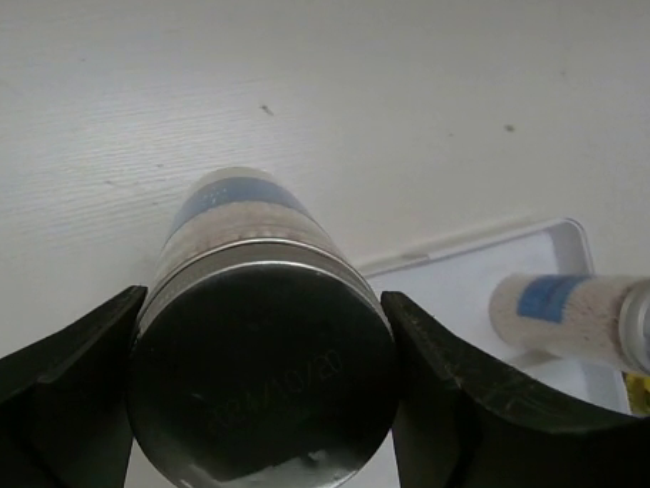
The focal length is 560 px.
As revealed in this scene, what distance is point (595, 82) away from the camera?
0.500m

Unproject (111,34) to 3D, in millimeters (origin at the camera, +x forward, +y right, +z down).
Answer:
(383, -151, -148)

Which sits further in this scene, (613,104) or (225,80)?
(613,104)

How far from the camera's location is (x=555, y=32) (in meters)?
0.488

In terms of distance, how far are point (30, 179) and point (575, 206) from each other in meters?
0.433

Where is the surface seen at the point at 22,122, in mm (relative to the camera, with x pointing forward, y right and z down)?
(365, -206, -83)

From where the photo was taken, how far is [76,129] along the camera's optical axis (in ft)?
1.232

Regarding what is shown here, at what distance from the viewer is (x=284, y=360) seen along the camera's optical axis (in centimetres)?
11.8

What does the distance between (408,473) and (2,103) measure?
36.9 centimetres

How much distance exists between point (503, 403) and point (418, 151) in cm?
38.9

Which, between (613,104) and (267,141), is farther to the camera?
(613,104)

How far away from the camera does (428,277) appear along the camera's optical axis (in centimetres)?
44.7

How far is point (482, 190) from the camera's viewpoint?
1.529 ft

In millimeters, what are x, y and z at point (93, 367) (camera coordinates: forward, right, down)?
(102, -43, 23)

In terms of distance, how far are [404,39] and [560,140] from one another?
0.162 meters

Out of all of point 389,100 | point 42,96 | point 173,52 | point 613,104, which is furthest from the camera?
point 613,104

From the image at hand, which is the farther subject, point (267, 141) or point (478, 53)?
point (478, 53)

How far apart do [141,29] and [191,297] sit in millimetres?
339

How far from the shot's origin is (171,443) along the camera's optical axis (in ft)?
0.390

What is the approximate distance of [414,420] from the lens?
11.1cm

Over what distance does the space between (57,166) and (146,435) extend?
1.011ft

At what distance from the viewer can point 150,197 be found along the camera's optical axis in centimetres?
38.9

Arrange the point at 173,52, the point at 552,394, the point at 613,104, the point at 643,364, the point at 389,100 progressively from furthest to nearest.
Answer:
the point at 613,104
the point at 389,100
the point at 173,52
the point at 643,364
the point at 552,394
